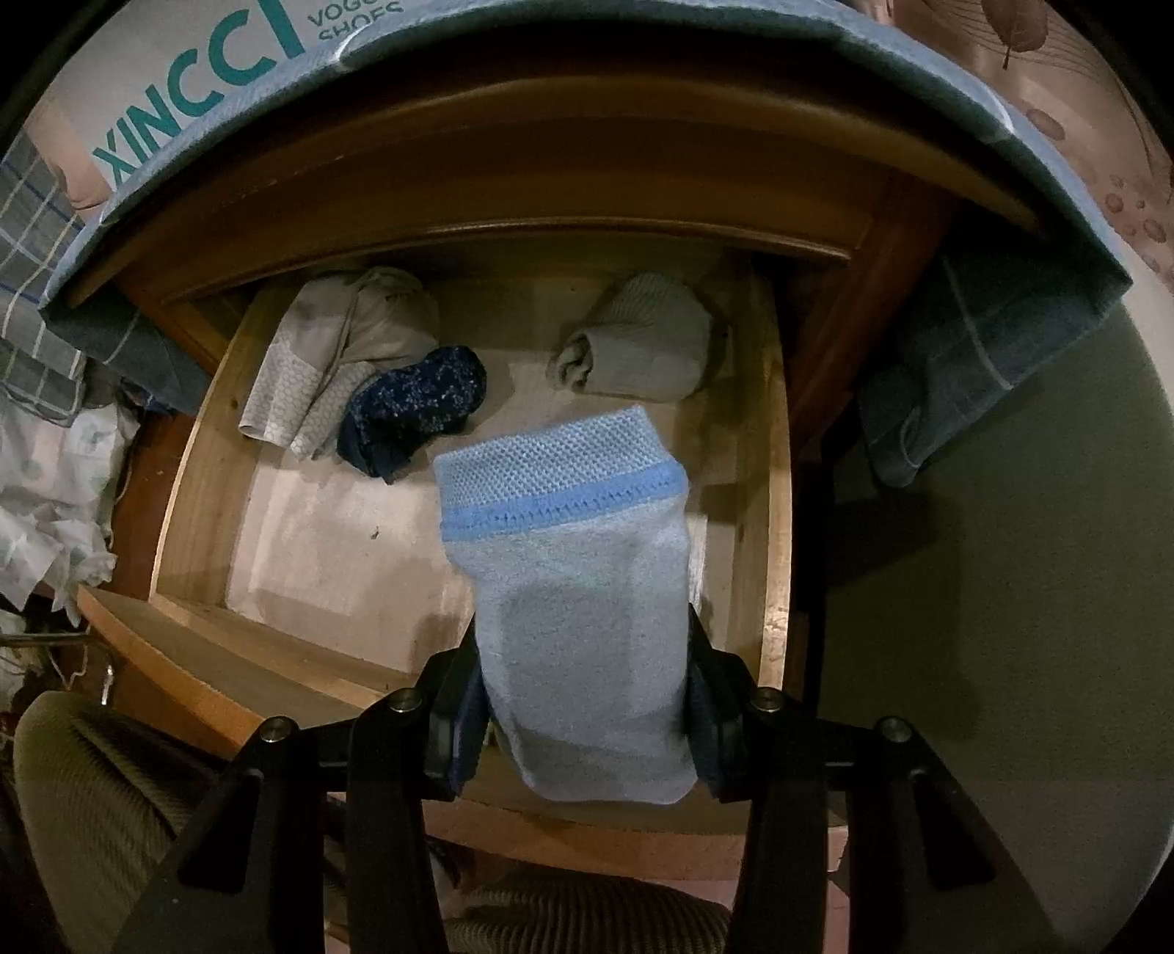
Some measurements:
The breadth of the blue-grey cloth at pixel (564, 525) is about 45 mm.
